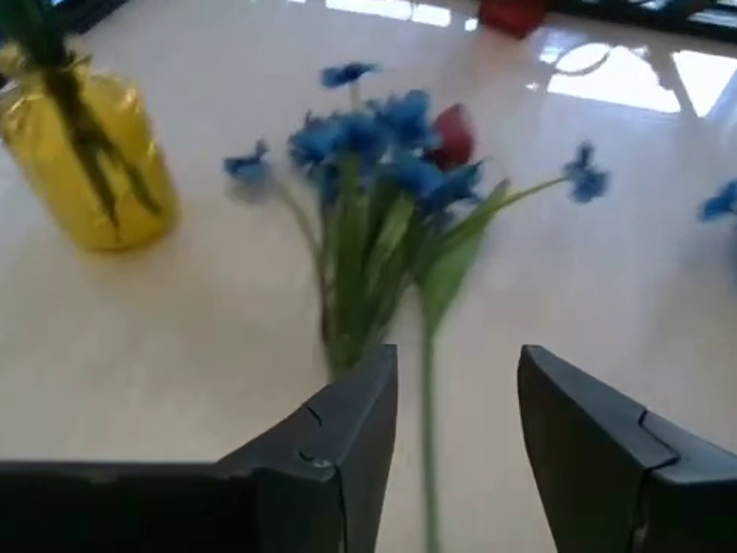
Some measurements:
[request] What's nearer the camera in this picture, the surface at (393, 504) or the surface at (624, 185)?
[reply] surface at (393, 504)
[request] depth from camera for the dark red bud @ (452, 129)
Use centimeters. Number only.
[reply] 29.2
[request] What's the straight distance from the dark red bud @ (452, 129) over to the surface at (320, 37) in centimeters? Number only.
[reply] 21.0
[request] Let me know the depth of the surface at (361, 401). Use centimeters. Number only.
[reply] 7.7
[request] In this picture, how far from the camera is the surface at (320, 37) in centimeters? Number only.
[reply] 43.8
[request] please estimate depth for the surface at (564, 69)
Use centimeters. Number only.
[reply] 42.0
